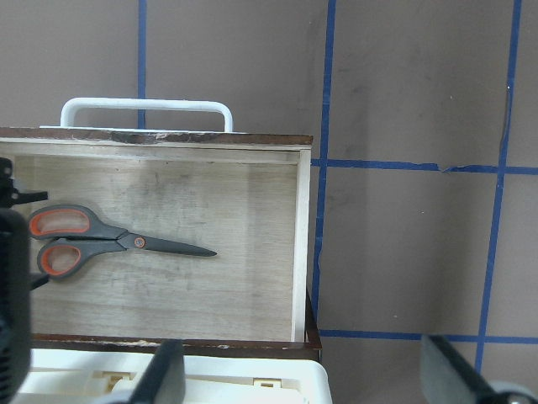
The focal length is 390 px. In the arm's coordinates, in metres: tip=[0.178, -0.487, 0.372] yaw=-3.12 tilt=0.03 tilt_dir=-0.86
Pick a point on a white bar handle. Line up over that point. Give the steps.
White bar handle: pixel (76, 104)
Going straight down, the gripper lands at: (288, 241)
Gap right in the image: about -0.204 m
Gap up in the image: about 0.142 m
Image right, in the arm's axes = (cos(yaw), sin(yaw)) = (cos(-3.12), sin(-3.12)) = (-1.000, -0.022)
Image up, in the arm's axes = (-sin(yaw), cos(yaw)) = (0.022, -1.000)
Move = gap right * image right + gap up * image up = -0.204 * (-1.000, -0.022) + 0.142 * (0.022, -1.000) = (0.207, -0.138) m
Goal = tip + move = (0.178, -0.487) + (0.207, -0.138) = (0.385, -0.625) m
Length of the move = sqrt(0.207^2 + (-0.138)^2) = 0.249 m
Lined up before the move (within 0.02 m)? 0.249 >= 0.02, so no
